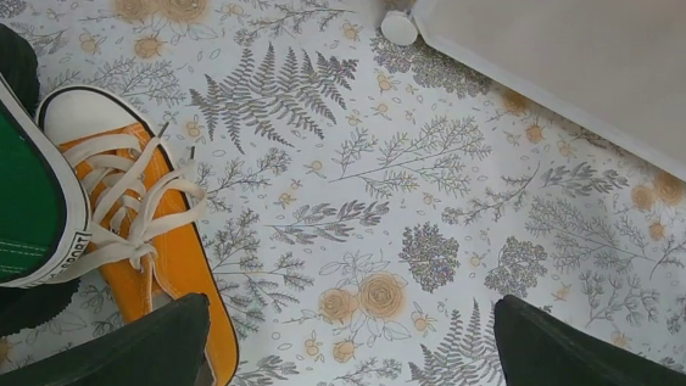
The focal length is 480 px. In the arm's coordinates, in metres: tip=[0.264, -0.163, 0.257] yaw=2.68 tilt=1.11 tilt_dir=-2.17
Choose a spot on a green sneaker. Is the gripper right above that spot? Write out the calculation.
Green sneaker: at (5, 190)
Spot straight below the gripper: (270, 331)
Gap right in the image ~ -0.132 m
Gap up in the image ~ 0.052 m
Image right, in the arm's axes = (cos(yaw), sin(yaw)) = (cos(2.68), sin(2.68)) = (-0.895, 0.445)
Image up, in the arm's axes = (-sin(yaw), cos(yaw)) = (-0.445, -0.895)
Move = gap right * image right + gap up * image up = -0.132 * (-0.895, 0.445) + 0.052 * (-0.445, -0.895) = (0.095, -0.105) m
New position = tip + move = (0.264, -0.163) + (0.095, -0.105) = (0.359, -0.268) m
Distance to move = sqrt(0.095**2 + (-0.105)**2) = 0.142 m
Lined up (within 0.02 m)? 0.142 >= 0.02, so no
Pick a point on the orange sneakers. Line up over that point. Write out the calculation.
Orange sneakers: at (139, 227)
Spot straight below the gripper: (270, 331)
Gap right in the image ~ -0.093 m
Gap up in the image ~ 0.061 m
Image right, in the arm's axes = (cos(yaw), sin(yaw)) = (cos(2.68), sin(2.68)) = (-0.895, 0.445)
Image up, in the arm's axes = (-sin(yaw), cos(yaw)) = (-0.445, -0.895)
Move = gap right * image right + gap up * image up = -0.093 * (-0.895, 0.445) + 0.061 * (-0.445, -0.895) = (0.056, -0.096) m
New position = tip + move = (0.264, -0.163) + (0.056, -0.096) = (0.320, -0.259) m
Distance to move = sqrt(0.056**2 + (-0.096)**2) = 0.111 m
Already lined up (within 0.02 m)? 0.111 >= 0.02, so no
